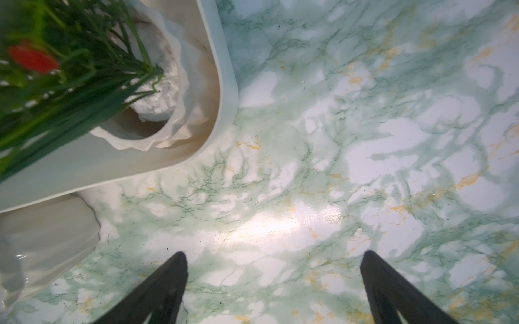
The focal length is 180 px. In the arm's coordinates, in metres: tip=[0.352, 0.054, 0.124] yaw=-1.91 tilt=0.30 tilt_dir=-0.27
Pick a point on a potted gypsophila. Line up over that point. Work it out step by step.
Potted gypsophila: at (78, 69)
Spot straight below the gripper: (272, 189)
Offset right in the image ~ -0.079 m
Offset up in the image ~ 0.087 m
Image right, in the arm's axes = (cos(yaw), sin(yaw)) = (cos(-1.91), sin(-1.91)) = (-0.333, -0.943)
Image up, in the arm's axes = (-sin(yaw), cos(yaw)) = (0.943, -0.333)
Move = offset right * image right + offset up * image up = -0.079 * (-0.333, -0.943) + 0.087 * (0.943, -0.333) = (0.108, 0.046) m
New position = tip + move = (0.352, 0.054) + (0.108, 0.046) = (0.460, 0.100) m
Length of the move = sqrt(0.108**2 + 0.046**2) = 0.117 m
Lined up already (within 0.02 m)? 0.117 >= 0.02, so no
